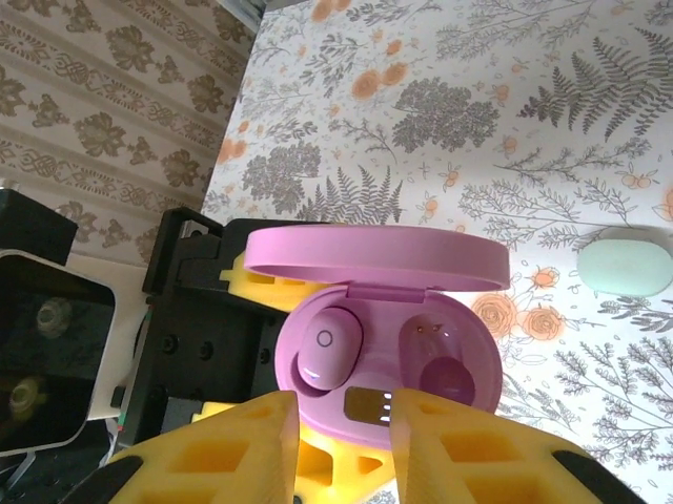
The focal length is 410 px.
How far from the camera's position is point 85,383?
0.436 feet

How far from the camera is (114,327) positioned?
0.464 ft

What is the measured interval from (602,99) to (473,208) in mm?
140

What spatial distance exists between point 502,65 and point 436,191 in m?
0.143

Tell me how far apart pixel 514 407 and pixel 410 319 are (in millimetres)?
291

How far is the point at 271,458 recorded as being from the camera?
0.210 feet

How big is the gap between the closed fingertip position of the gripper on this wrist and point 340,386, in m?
0.013

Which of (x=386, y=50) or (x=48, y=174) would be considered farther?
(x=48, y=174)

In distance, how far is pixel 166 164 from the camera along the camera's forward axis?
704mm

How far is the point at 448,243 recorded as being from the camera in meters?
0.078

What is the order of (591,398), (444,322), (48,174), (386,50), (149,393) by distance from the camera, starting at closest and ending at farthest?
(444,322), (149,393), (591,398), (386,50), (48,174)

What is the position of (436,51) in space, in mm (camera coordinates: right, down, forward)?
(112, -229, 467)

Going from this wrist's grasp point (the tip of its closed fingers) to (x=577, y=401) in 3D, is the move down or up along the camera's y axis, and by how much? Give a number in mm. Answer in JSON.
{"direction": "down", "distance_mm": 81}

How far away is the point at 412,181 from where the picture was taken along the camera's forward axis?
1.472 ft

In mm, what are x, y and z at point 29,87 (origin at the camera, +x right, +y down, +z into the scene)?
(-416, -221, 545)

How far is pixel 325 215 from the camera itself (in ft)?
1.689

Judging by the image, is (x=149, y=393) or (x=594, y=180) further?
(x=594, y=180)

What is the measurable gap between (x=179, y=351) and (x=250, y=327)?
0.032m

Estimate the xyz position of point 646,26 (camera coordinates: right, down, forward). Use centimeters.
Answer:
(25.8, -19.0, 34.3)

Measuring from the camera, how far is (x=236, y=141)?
66.9 centimetres

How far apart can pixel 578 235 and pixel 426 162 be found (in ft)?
0.559

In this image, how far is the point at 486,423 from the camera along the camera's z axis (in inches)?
2.84

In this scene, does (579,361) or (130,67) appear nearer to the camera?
(579,361)

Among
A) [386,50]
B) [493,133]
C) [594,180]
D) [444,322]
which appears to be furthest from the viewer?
[386,50]

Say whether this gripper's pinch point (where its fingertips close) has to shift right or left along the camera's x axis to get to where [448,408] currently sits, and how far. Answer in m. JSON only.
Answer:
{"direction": "right", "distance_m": 0.020}

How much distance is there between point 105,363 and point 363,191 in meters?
0.380

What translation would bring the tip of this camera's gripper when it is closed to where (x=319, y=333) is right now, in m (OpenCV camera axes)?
(-0.007, -0.014, 0.014)
